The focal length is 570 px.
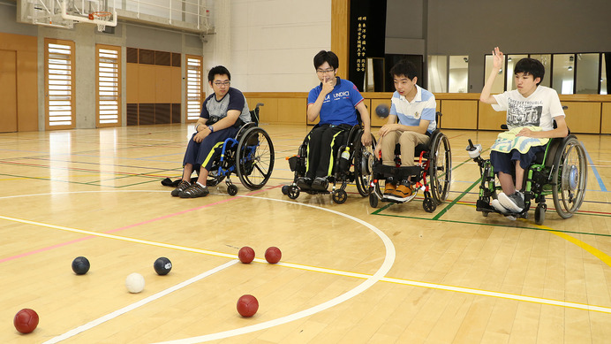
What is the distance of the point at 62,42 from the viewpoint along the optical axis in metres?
13.4

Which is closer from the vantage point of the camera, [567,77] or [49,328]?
[49,328]

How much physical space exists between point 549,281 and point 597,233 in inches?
45.5

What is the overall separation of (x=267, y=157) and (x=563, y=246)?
15.0ft

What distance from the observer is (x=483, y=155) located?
8188 mm

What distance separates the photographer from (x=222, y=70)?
475 centimetres

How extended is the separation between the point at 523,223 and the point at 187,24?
14095 mm

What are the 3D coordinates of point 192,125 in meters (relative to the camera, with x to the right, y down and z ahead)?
(-3.23, -1.33, 16.34)

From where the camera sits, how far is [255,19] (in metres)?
16.9

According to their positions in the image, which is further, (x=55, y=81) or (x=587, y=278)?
(x=55, y=81)

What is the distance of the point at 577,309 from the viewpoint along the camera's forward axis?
2.12 meters

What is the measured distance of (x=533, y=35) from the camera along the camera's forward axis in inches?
626

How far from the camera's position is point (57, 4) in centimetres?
1223

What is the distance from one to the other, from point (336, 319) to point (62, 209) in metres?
2.64

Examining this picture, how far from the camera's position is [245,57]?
1722cm

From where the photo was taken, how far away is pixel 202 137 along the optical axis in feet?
15.1

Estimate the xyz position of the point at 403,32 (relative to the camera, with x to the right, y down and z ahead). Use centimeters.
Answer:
(289, -413, 1702)

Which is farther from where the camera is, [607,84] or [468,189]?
[607,84]

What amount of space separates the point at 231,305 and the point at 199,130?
2.70 meters

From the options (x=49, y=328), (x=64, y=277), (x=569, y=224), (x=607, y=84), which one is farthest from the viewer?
(x=607, y=84)

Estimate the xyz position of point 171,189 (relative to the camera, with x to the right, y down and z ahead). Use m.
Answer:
(-1.13, 0.15, 4.87)

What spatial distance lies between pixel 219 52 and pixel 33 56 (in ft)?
18.9

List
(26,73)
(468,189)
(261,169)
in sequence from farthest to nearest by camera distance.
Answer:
(26,73), (261,169), (468,189)
